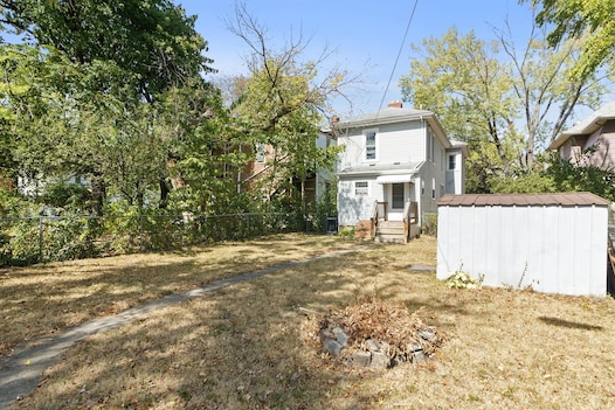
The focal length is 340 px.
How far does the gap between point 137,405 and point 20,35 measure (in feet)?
54.5

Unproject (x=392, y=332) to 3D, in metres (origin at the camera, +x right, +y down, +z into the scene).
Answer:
(0.95, 1.44, 3.80)

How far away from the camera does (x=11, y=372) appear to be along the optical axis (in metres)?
3.38

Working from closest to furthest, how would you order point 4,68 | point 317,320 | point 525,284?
point 317,320
point 525,284
point 4,68

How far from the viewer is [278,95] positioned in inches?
588

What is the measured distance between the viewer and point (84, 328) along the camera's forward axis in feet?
14.9

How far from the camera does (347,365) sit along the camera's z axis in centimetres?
355

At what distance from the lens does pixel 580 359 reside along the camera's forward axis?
3685mm

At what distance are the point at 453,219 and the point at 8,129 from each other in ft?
50.6

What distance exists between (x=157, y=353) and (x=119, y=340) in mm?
695

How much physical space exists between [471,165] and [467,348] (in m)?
30.7

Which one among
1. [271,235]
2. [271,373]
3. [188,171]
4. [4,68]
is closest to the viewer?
[271,373]

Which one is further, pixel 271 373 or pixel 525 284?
pixel 525 284

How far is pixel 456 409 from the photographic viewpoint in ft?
9.27

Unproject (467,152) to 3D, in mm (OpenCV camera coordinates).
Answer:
(11996, -3933, 25700)

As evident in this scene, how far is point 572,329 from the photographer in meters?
4.55

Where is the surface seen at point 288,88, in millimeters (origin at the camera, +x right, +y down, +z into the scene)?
(-843, -5091, 14902)

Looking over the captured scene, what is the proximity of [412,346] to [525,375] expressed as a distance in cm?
109

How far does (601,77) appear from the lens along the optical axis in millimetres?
20855

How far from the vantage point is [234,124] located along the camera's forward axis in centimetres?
1457

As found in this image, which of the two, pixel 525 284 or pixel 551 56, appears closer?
pixel 525 284

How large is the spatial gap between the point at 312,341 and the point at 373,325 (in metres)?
0.77

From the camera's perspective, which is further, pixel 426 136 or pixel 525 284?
pixel 426 136
